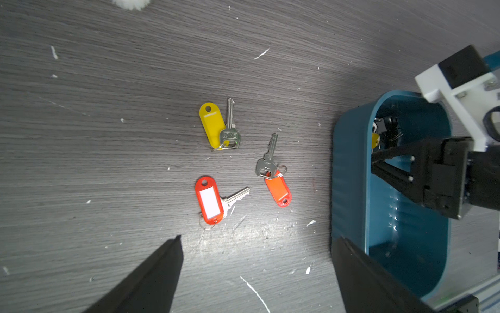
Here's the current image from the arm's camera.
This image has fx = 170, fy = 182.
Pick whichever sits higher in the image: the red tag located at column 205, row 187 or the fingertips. The red tag located at column 205, row 187.
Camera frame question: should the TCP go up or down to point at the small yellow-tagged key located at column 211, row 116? Up.
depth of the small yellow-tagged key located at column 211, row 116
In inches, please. 7.3 in.
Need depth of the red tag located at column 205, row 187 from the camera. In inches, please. 7.3 in.
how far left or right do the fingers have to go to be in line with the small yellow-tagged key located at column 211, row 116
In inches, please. 1.8 in left.
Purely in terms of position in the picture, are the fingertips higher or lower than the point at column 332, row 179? Lower.
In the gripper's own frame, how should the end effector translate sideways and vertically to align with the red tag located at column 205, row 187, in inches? 2.0 in left and 1.1 in down.
